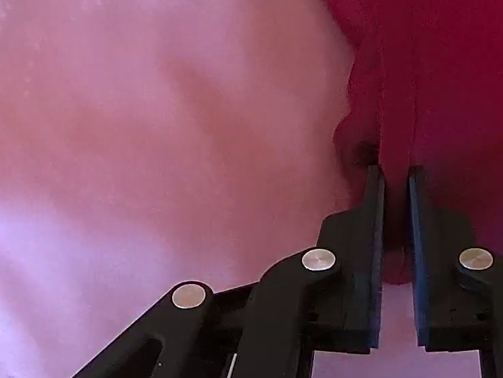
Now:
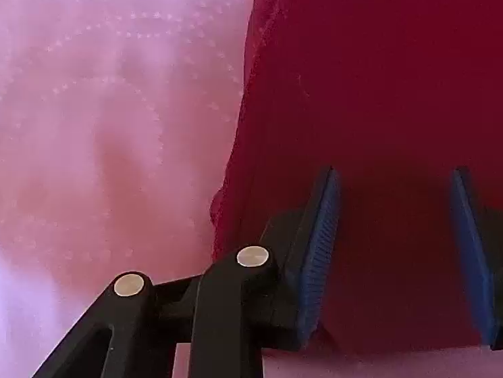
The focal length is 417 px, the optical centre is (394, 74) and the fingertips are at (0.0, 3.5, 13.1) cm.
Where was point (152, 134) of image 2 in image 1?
[228, 56]
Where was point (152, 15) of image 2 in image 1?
out of view
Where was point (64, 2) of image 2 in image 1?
out of view
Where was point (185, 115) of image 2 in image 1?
[265, 39]
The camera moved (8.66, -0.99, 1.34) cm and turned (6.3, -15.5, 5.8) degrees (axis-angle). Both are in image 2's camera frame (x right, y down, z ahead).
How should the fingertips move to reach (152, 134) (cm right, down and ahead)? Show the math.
In image 1: (228, 56)
Lens distortion: too large to triangulate
Estimated depth ≈ 16.2 cm
Right of the camera ≈ -10.8 cm
Down from the camera ≈ 2.7 cm
From the fingertips = (right, down, depth) − fingertips = (-10.8, 2.7, 16.2) − (0.0, 3.5, 13.1) = (-10.8, -0.8, 3.1) cm
Would the fingertips close on that exact spot? no
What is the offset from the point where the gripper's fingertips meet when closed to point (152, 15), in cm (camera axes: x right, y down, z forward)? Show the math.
In image 1: out of view, so can't triangulate
Estimated depth ≈ 21.4 cm
Right of the camera ≈ -14.2 cm
Down from the camera ≈ -3.5 cm
From the fingertips = (right, down, depth) − fingertips = (-14.2, -3.5, 21.4) − (0.0, 3.5, 13.1) = (-14.2, -7.0, 8.3) cm
Would the fingertips close on that exact spot? no
